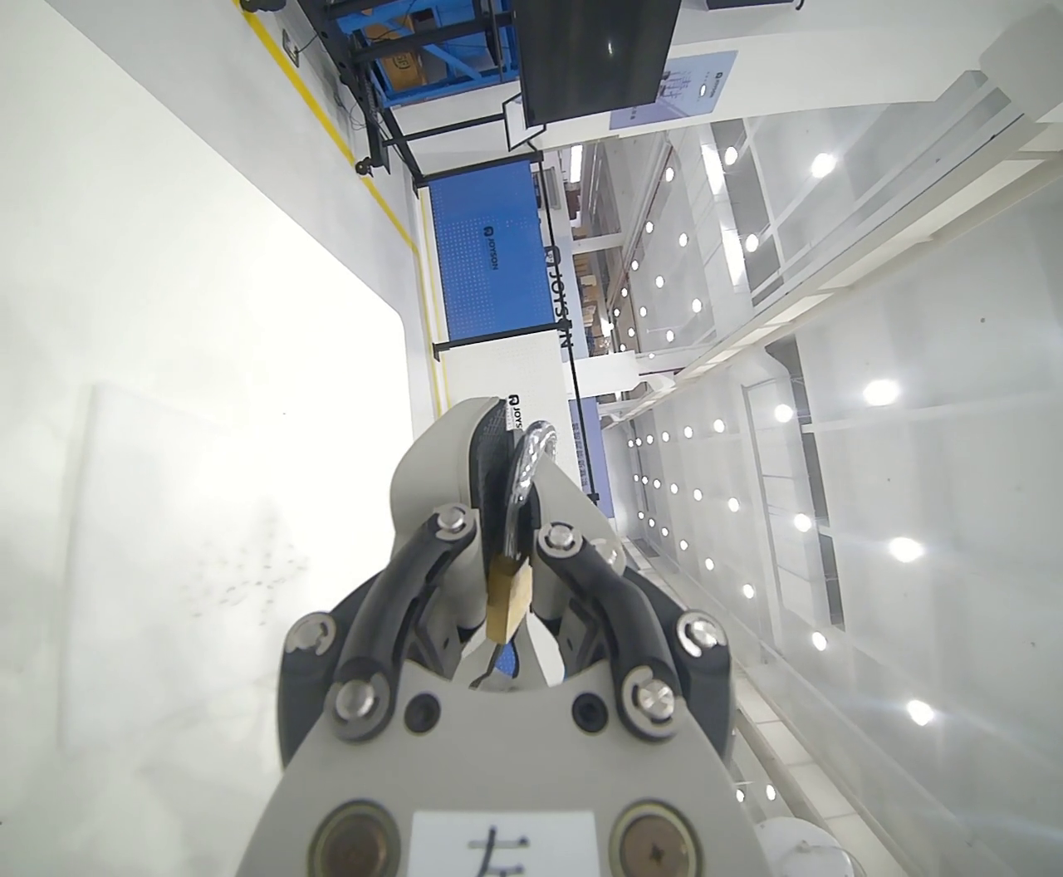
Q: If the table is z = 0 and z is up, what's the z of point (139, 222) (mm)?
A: 0
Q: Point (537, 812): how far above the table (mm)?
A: 256
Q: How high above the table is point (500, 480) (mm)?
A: 245
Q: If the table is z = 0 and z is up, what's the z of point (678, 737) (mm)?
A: 277
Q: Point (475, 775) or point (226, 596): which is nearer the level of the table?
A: point (226, 596)
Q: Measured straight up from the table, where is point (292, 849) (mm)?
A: 226
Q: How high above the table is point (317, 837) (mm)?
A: 228
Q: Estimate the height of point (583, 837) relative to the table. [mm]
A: 262
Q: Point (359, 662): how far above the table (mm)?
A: 227
